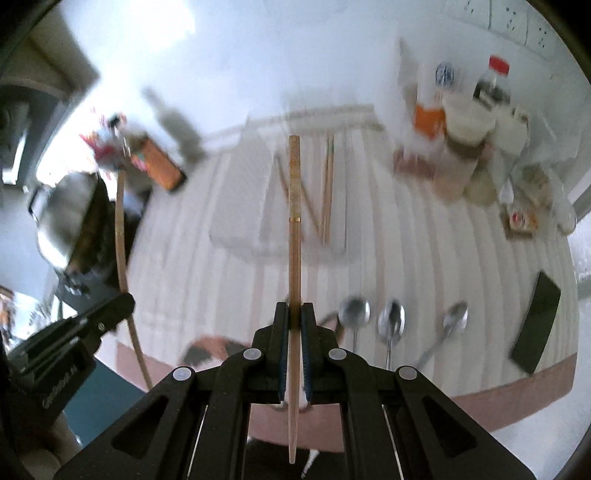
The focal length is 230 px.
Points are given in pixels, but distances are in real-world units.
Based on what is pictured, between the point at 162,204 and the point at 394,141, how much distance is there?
1.743ft

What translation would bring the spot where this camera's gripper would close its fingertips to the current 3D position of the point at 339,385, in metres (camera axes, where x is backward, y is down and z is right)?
(0.061, 0.010, 0.014)

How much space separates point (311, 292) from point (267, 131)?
34.1 cm

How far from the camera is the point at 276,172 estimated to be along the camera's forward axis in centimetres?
40.9

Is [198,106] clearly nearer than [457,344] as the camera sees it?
No

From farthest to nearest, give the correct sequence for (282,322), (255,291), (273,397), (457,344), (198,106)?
(198,106) > (255,291) > (457,344) > (282,322) > (273,397)

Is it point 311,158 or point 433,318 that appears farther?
point 311,158

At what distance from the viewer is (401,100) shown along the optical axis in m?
0.245

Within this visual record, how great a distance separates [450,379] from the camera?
0.215 meters

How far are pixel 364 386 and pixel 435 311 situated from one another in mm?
259

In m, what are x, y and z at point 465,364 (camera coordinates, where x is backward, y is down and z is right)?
(-0.215, 0.154, 0.232)

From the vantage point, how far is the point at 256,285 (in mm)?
341

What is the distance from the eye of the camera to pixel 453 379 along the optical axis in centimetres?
21.4

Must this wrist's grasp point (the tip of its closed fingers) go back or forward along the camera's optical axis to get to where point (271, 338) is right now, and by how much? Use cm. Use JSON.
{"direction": "back", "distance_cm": 4.0}

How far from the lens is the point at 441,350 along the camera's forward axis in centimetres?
23.5

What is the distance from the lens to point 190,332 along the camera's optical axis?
0.345 meters

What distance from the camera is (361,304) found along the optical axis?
28.7 cm

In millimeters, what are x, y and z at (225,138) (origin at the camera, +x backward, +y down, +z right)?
(-453, -253, -155)

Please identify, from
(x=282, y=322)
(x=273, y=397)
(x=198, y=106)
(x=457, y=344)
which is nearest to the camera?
(x=273, y=397)

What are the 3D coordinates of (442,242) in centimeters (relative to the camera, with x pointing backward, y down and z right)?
(-28.4, -1.3, 21.6)

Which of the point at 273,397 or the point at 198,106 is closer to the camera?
the point at 273,397

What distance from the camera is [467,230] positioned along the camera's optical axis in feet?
0.906

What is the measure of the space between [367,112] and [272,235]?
0.298 metres

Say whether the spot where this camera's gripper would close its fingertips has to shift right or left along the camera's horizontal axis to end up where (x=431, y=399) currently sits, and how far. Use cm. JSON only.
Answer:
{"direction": "right", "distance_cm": 4.3}

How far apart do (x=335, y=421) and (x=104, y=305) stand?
29.5 centimetres

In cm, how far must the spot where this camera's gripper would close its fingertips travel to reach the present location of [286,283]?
20.1

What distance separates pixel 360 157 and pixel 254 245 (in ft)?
0.830
